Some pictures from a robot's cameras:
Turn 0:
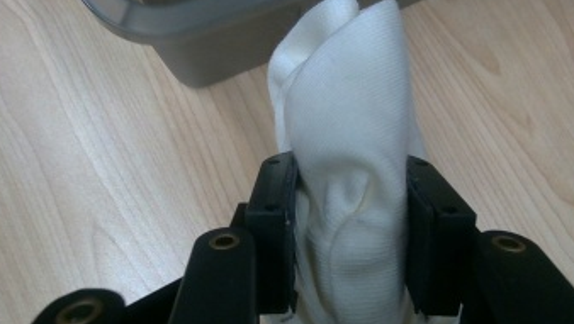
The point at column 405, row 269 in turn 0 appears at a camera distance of 0.089 metres.
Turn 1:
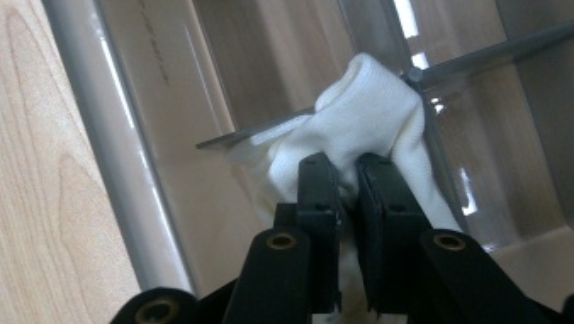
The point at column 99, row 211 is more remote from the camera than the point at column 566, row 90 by 0.025 metres.
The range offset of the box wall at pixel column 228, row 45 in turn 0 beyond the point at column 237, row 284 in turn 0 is 0.090 metres.
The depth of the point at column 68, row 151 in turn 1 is 0.144 metres.
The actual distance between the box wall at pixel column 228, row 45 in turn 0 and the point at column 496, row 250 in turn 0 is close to 0.123 metres.
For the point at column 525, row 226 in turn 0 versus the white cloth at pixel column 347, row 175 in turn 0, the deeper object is the point at column 525, row 226 in turn 0.
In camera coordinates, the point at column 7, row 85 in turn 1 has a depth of 0.145 metres.
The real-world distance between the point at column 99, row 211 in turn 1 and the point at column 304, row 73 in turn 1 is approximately 0.095 metres.
